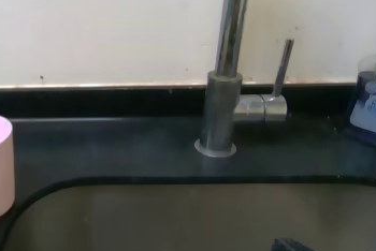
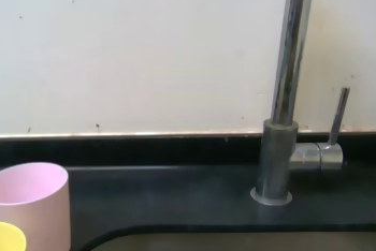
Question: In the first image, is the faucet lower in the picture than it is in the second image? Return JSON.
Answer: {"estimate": "no"}

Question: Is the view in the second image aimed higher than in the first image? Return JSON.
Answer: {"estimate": "yes"}

